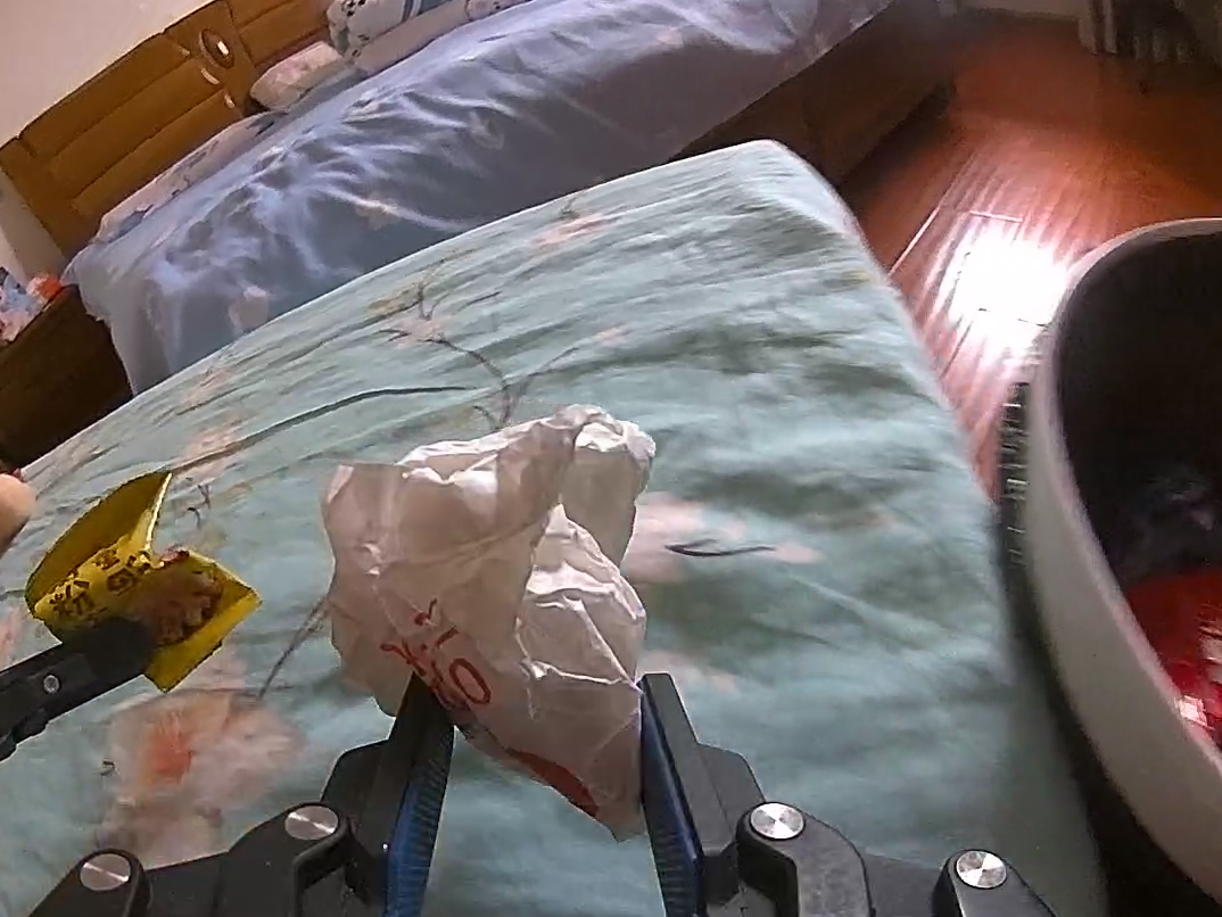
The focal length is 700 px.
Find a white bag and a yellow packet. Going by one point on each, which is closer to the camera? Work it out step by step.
White bag: at (478, 579), depth ≈ 9.8 cm
Yellow packet: at (106, 569), depth ≈ 17.5 cm
Compare the depths: 9.8 < 17.5
Answer: white bag
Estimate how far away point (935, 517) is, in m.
0.153
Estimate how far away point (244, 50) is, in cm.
203.6
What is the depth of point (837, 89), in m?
0.977
